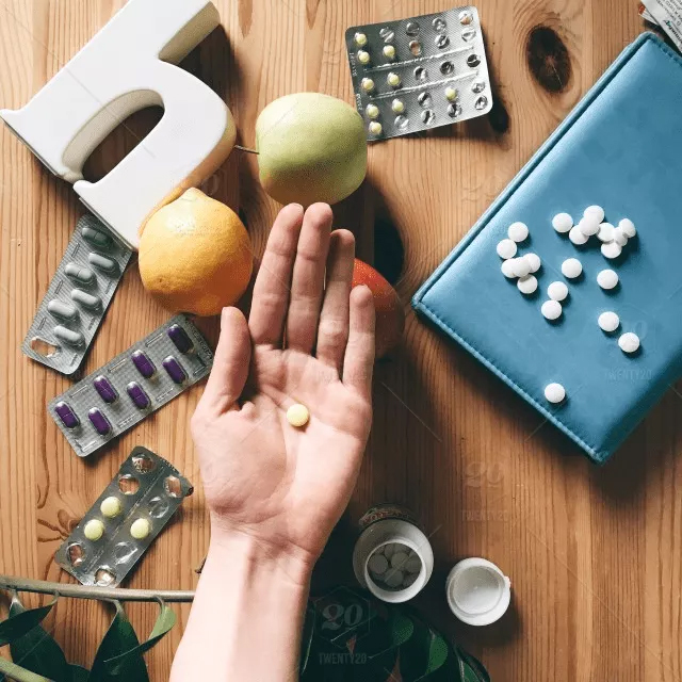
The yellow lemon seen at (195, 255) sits 58 centimeters from the camera.
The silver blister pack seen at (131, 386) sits 64 centimeters from the camera.
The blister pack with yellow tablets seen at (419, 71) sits 65 centimeters from the camera.
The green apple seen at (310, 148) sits 59 centimeters from the camera.
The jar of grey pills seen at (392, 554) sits 62 centimeters from the camera.
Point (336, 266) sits 59 centimeters from the camera.
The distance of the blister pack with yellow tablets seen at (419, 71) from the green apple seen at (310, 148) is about 10 centimeters.
